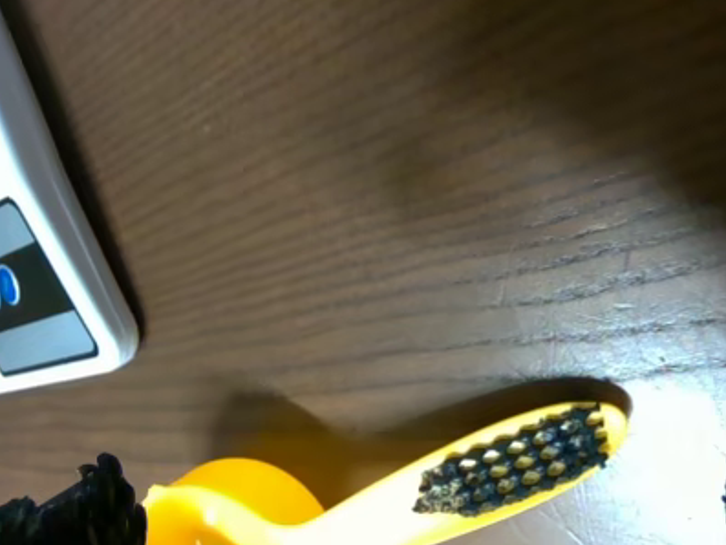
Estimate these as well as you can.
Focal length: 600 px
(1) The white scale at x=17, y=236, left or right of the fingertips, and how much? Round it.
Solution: Close to 12 cm left.
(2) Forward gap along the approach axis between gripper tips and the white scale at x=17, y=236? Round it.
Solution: It's 10 cm.
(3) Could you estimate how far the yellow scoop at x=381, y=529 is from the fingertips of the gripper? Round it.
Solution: Estimated at 6 cm.
